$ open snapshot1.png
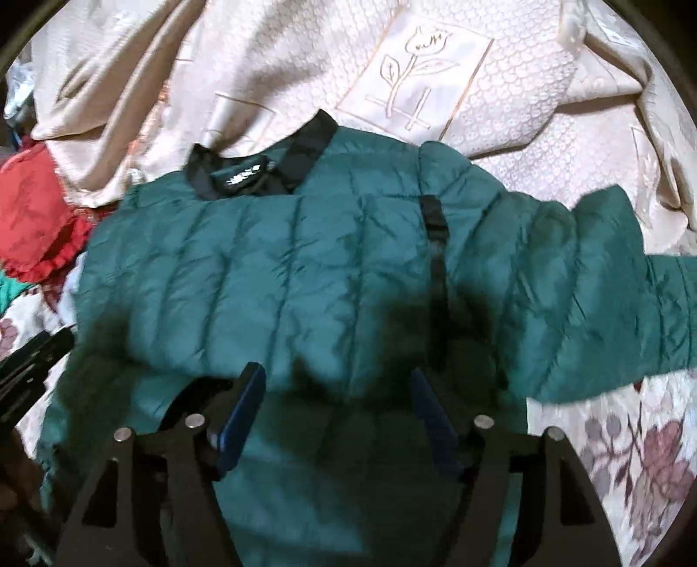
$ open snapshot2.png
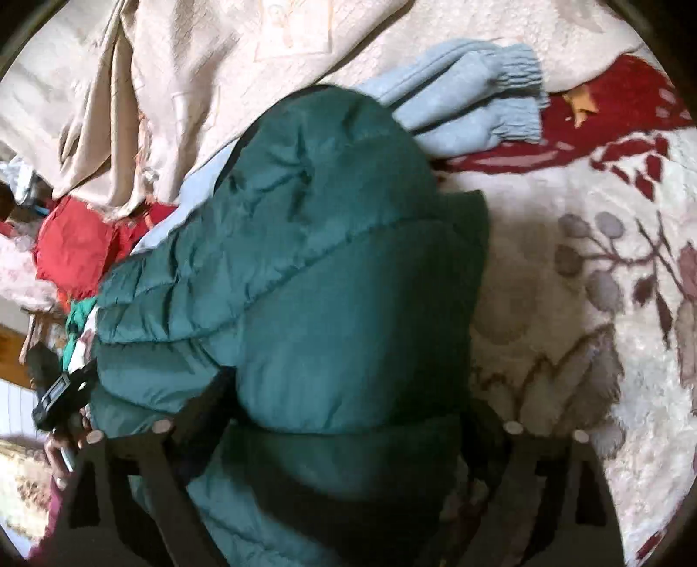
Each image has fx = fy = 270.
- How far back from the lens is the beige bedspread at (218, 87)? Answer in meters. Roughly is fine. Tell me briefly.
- Looks like 0.27 m.
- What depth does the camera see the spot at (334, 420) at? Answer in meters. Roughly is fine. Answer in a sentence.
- It's roughly 0.07 m from the lens.
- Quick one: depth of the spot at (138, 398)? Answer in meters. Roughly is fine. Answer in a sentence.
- I'd say 0.14 m.
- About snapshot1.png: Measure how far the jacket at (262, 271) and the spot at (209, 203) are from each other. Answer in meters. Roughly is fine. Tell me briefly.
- About 0.09 m, straight-line.
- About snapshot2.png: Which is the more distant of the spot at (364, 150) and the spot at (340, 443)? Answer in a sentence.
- The spot at (364, 150) lies farther out.
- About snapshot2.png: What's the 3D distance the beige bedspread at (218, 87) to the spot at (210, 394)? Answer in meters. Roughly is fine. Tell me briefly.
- Roughly 0.41 m in a straight line.
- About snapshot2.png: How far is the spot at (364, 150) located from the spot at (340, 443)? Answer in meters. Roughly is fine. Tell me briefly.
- Approximately 0.10 m.
